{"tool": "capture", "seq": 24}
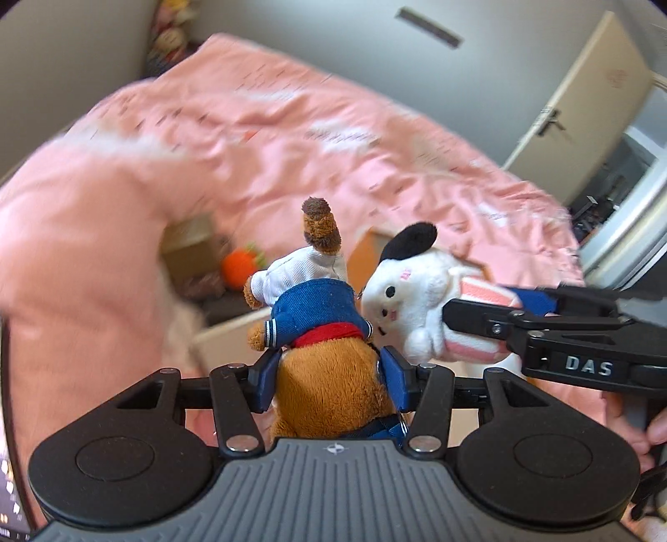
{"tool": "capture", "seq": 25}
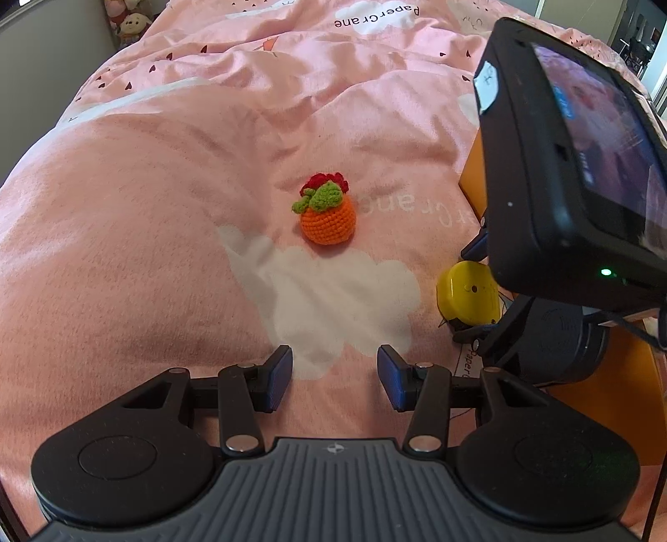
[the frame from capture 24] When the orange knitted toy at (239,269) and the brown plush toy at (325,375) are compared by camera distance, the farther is the orange knitted toy.
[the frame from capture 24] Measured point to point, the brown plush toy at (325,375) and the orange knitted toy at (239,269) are 21.9 cm apart.
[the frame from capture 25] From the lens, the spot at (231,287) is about 15.3 cm away.
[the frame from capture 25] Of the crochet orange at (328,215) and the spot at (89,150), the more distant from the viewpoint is the crochet orange at (328,215).
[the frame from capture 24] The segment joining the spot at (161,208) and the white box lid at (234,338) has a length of 16.8 cm.
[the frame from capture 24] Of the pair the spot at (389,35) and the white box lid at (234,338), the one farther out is the spot at (389,35).
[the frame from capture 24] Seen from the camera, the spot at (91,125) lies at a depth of 33.1 cm.
